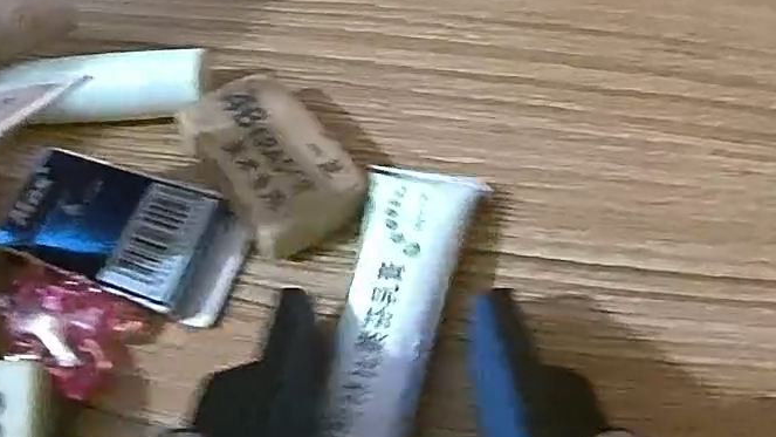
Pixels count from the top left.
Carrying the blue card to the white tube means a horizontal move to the right in the frame.
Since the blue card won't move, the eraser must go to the left in the image to meet it.
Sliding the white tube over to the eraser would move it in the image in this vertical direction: up.
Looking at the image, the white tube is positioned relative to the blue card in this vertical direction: down.
